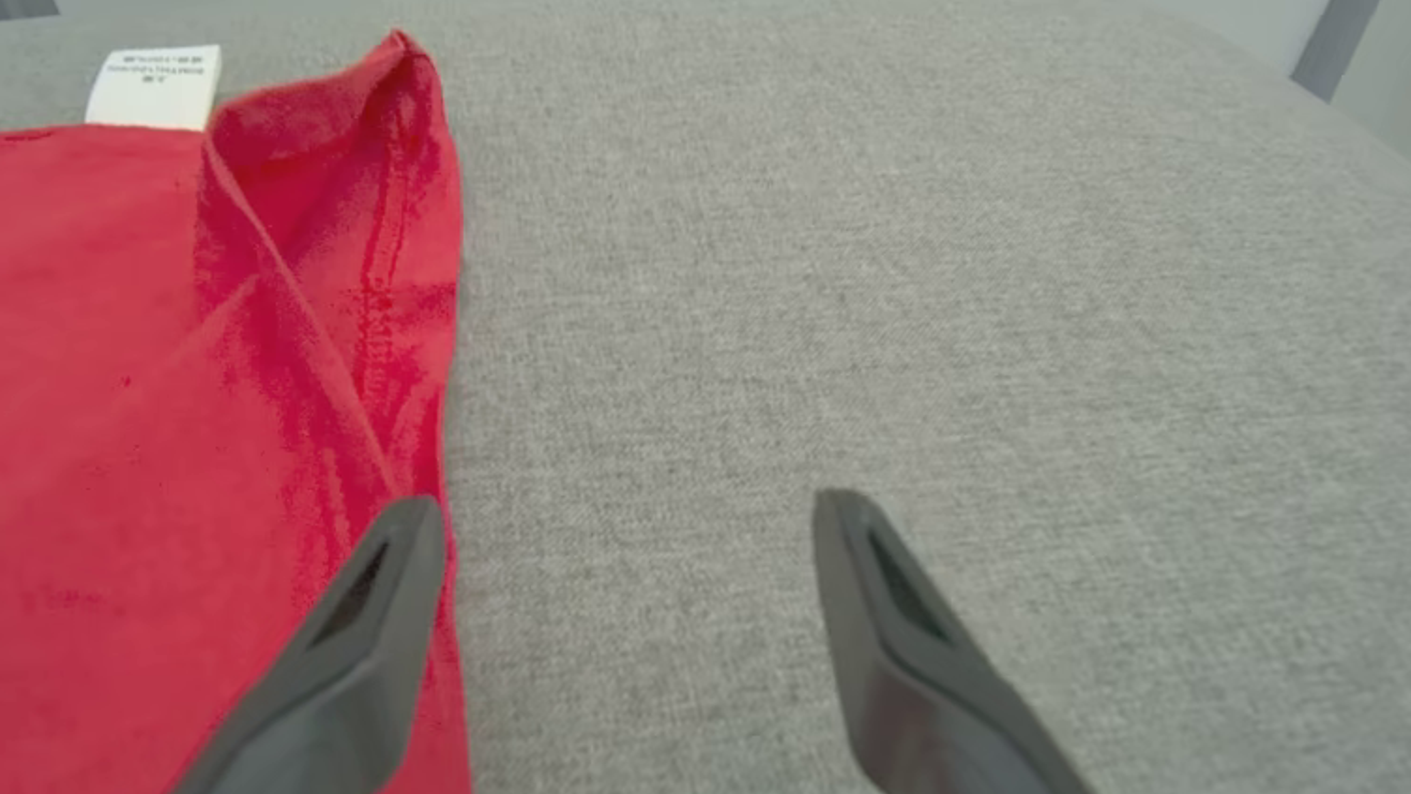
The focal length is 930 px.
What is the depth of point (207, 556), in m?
0.132
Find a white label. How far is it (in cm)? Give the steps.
Pixel: (152, 87)
Opposite edges: (94, 81), (216, 89)
Size in the image = √((216 - 94)² + (89 - 81)²) = 122 px
Real size ≈ 3.0 cm
Distance from the camera = focal length × real size / size in the image = 930 × 3.0 / 122 = 22.9 cm
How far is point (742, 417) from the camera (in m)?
0.159
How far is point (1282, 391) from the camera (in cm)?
16.9
